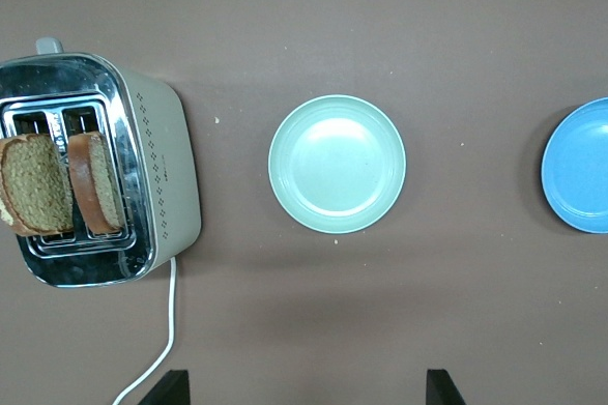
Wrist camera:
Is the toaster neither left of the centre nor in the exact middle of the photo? no
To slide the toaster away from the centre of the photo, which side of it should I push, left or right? right
